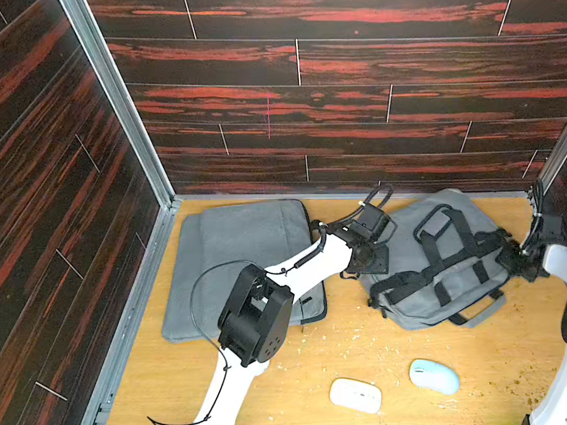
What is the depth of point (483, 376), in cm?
87.8
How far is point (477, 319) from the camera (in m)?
0.95
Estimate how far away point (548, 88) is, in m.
0.98
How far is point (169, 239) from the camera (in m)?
1.11
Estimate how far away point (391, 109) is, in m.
0.99
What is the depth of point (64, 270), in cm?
80.6
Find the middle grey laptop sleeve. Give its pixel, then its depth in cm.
(251, 231), 104.3 cm
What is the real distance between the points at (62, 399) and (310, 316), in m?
0.54
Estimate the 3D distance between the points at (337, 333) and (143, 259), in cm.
61.4
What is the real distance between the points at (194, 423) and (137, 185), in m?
0.74
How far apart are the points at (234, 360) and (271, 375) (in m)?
0.31
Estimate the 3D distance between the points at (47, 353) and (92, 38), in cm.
66.8
